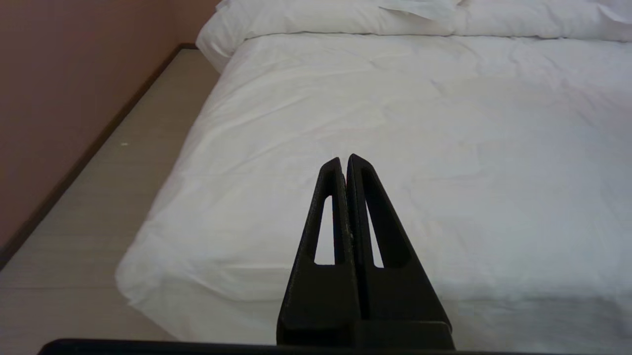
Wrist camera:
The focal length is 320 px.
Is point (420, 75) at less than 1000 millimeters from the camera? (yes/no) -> yes
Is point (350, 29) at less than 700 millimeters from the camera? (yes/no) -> no
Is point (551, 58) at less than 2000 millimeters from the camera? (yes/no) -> yes
